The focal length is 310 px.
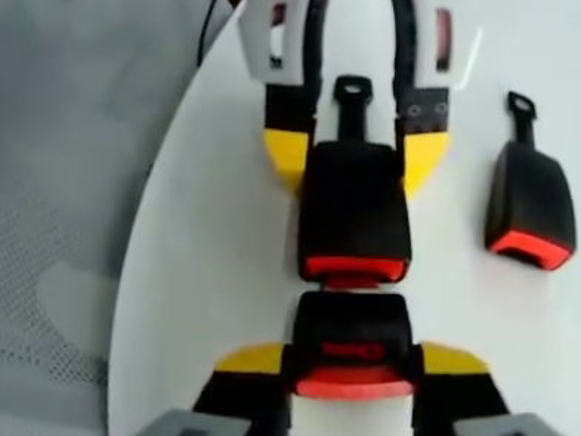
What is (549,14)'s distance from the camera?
30.2cm

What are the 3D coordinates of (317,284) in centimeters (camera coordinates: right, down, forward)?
(1.3, 3.3, 15.4)

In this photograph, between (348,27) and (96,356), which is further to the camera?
(348,27)

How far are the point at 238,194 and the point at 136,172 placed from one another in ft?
0.330

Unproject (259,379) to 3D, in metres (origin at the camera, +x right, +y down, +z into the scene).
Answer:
(-0.011, 0.048, 0.084)

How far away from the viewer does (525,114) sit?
0.184 metres

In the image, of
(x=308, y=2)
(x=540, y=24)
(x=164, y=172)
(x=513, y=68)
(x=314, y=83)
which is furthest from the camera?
(x=540, y=24)

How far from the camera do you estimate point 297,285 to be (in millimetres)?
156

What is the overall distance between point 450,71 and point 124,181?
0.722ft

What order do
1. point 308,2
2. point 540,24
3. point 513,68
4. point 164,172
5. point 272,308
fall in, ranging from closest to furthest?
point 308,2 → point 272,308 → point 164,172 → point 513,68 → point 540,24

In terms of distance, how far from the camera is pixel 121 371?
0.142 meters

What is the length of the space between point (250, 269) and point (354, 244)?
2.35 inches

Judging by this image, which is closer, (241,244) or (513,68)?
(241,244)

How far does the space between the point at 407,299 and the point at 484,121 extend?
15.1cm

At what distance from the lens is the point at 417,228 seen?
0.162m

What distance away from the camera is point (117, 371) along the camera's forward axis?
0.142 metres

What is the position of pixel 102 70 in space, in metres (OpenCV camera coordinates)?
(-0.144, -0.105, 0.183)

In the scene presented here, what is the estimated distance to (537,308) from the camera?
129mm

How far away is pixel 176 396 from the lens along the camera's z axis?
135 millimetres

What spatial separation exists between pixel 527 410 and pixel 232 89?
29.4 cm

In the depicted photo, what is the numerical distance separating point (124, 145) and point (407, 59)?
20.3 cm

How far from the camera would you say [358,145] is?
0.524 ft

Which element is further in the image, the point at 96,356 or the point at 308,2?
the point at 96,356
